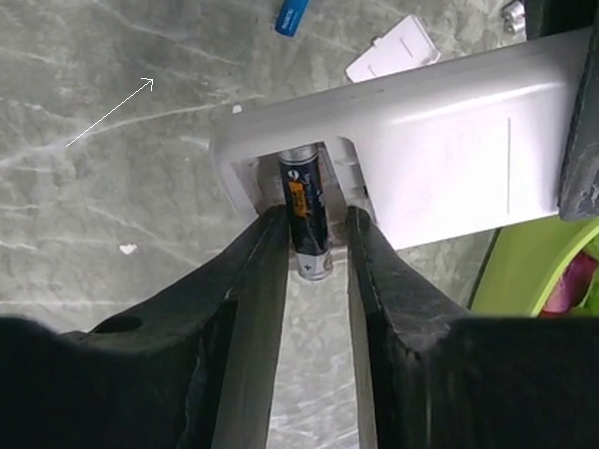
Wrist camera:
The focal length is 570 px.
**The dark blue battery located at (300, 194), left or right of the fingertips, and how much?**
left: 0.1 in

